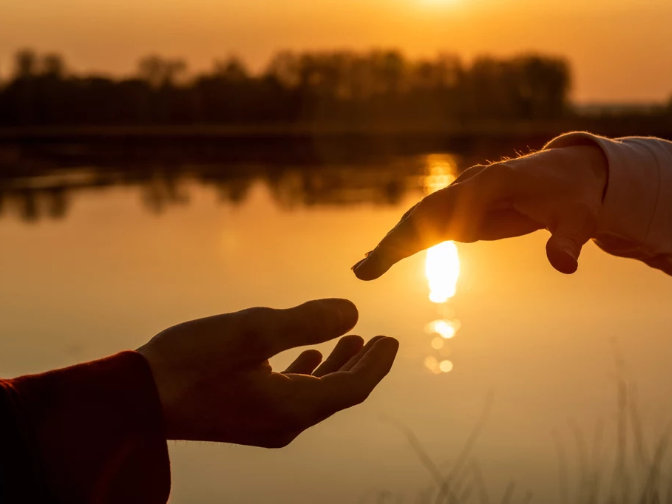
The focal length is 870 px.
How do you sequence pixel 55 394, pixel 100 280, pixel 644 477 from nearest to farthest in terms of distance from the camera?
pixel 55 394 < pixel 644 477 < pixel 100 280

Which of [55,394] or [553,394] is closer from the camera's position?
[55,394]

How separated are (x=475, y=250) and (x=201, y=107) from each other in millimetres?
26125

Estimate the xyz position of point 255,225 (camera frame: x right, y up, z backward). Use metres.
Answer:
(-1.94, 0.65, -20.78)

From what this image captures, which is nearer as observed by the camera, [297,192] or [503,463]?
[503,463]

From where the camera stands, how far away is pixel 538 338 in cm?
1037

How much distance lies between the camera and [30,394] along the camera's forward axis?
4.66 feet

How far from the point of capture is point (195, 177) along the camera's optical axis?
35.5 meters

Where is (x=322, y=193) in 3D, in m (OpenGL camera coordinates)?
(-0.41, 1.83, -26.92)

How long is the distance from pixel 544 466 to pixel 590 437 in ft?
1.65

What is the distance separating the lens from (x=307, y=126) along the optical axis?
51124mm

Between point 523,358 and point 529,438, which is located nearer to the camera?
point 529,438

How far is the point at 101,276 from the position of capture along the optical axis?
1422 centimetres

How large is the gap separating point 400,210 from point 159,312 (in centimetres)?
1069

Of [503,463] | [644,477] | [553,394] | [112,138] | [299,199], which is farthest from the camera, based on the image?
[112,138]

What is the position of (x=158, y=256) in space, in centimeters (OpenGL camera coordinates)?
(-336, -9, -1637)

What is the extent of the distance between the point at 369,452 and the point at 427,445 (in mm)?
518

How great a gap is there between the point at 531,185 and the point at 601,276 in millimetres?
13363

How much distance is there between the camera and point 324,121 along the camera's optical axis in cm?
4937

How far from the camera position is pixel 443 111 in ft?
141

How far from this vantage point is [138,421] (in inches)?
59.9

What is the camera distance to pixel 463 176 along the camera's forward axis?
1.67m

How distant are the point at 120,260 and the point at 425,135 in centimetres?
4259
